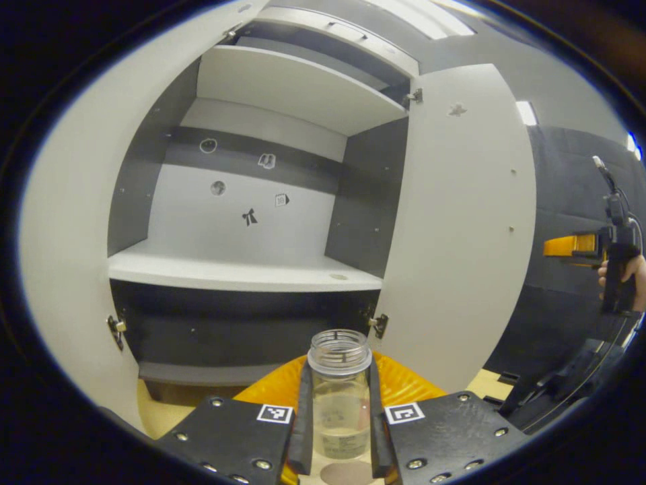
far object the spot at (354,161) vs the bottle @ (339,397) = the spot at (354,161)
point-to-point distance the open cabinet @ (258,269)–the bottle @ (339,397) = 12.0 inches
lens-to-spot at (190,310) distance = 18.7 inches
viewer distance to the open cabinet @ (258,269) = 14.4 inches
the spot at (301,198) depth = 23.4 inches
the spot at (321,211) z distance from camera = 24.9 inches
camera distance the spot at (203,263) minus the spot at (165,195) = -3.2 inches
